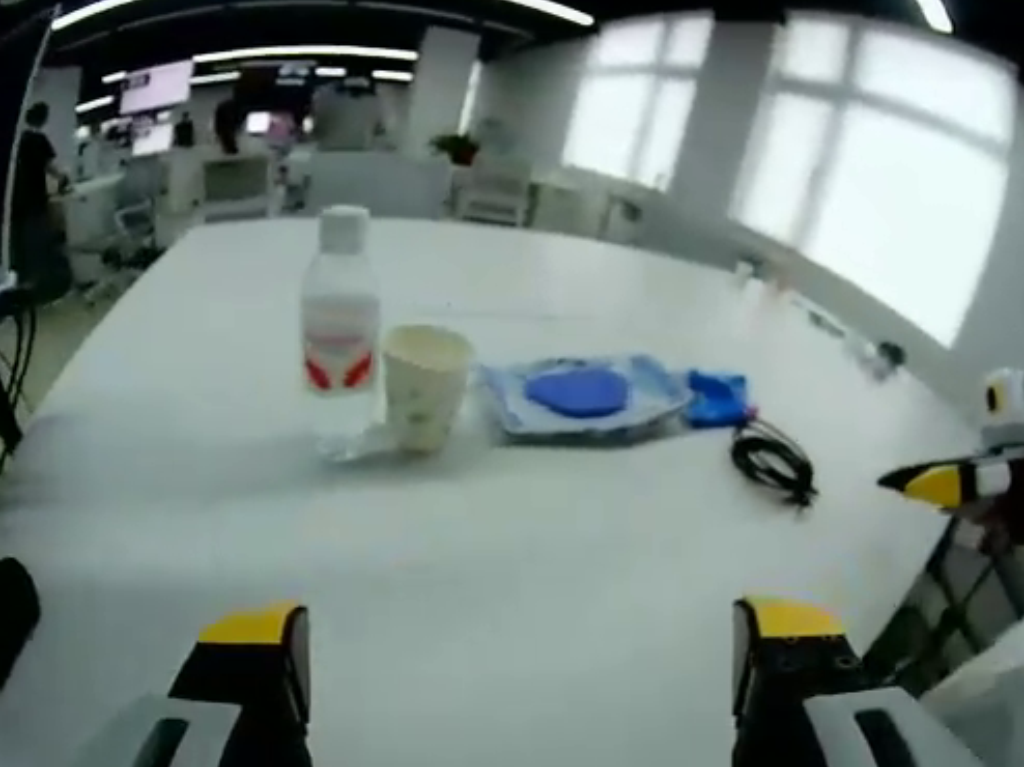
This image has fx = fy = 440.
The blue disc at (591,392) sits 43.1 centimetres from the camera.
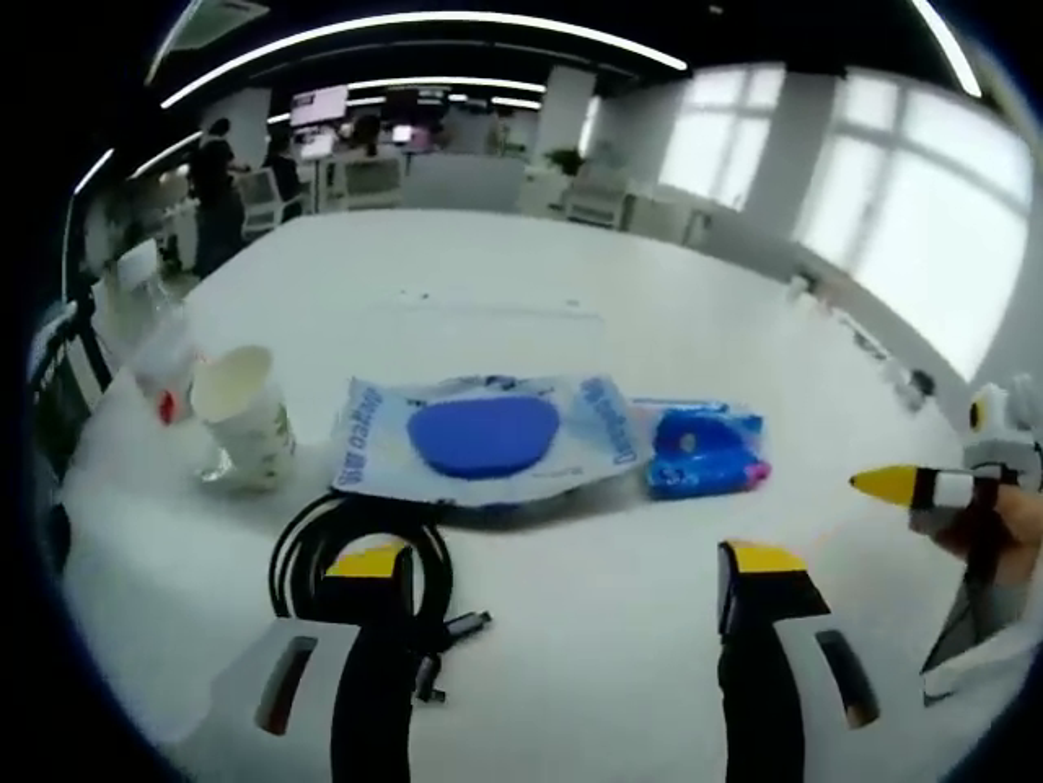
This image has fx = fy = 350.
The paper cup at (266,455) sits 15.8 centimetres from the camera.
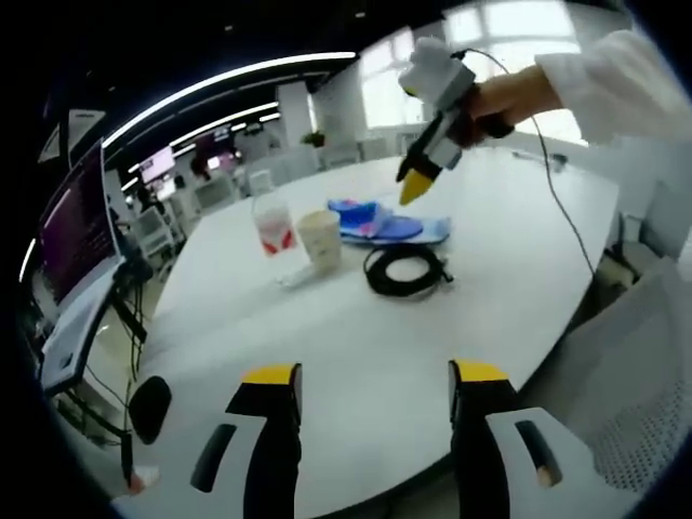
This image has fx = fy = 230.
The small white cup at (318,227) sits 31.7 centimetres from the camera.
